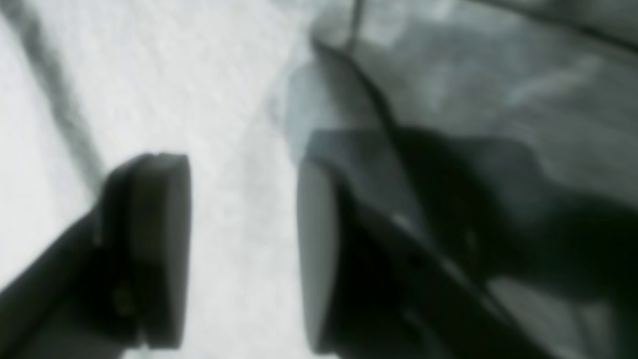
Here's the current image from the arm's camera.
Q1. the camera and the spot at pixel [121, 222] more than 6 centimeters apart?
A1. Yes.

Q2. Report the depth value at the spot at pixel [565, 12].
A2. 13.9 centimeters.

Q3. How much distance separates the camera from the spot at pixel [441, 351]?
A3. 6.4 centimeters.

